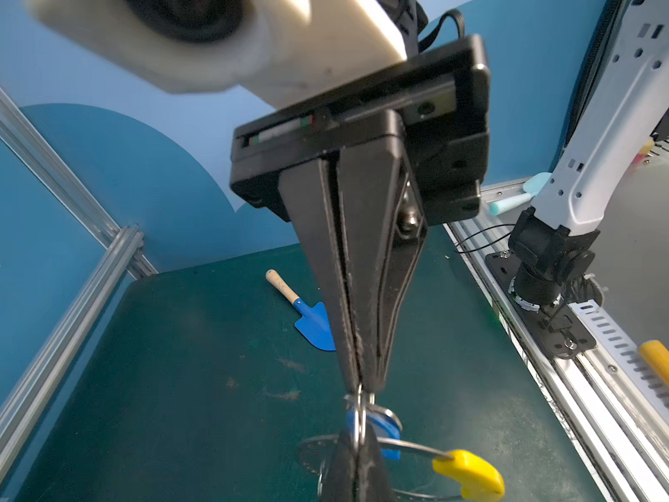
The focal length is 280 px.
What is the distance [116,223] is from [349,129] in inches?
26.51

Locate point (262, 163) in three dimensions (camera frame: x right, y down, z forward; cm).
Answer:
(-2.9, -3.2, 12.0)

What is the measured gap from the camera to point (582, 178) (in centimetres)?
29.4

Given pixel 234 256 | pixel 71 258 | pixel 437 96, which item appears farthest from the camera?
pixel 234 256

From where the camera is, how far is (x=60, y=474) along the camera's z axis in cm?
38.4

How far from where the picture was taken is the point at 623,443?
0.281 meters

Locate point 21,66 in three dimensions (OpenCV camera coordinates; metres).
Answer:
(-0.436, -0.240, 0.458)

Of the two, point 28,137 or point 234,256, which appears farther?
point 234,256

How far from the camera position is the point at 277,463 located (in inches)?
13.28

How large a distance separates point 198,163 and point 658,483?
761 millimetres

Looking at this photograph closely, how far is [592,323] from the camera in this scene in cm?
38.6

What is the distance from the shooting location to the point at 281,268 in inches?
23.18

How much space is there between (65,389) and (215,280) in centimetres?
27.2

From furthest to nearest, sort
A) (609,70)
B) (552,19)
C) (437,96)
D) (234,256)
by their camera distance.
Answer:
(234,256), (552,19), (609,70), (437,96)

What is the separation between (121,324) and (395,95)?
0.658 meters

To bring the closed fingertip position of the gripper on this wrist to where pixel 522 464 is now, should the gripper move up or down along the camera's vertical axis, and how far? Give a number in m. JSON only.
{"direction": "down", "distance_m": 0.165}

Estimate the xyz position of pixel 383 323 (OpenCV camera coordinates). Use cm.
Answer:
(1.9, 2.7, 10.6)

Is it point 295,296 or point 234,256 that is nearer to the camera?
point 295,296

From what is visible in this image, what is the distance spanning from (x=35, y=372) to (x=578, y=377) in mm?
750

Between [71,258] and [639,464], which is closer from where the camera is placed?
[639,464]

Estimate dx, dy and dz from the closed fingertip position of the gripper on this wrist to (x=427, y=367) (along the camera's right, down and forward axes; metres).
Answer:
(0.128, 0.098, 0.295)

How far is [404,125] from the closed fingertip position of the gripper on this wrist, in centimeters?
10.4

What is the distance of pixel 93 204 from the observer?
22.68 inches

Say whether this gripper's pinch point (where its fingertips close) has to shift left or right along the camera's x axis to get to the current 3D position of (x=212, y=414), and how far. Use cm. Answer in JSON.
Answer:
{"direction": "left", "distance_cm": 18.0}

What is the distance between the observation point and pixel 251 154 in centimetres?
12.4

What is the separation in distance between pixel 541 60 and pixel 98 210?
866 millimetres

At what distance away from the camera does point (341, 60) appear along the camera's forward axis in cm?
9.8
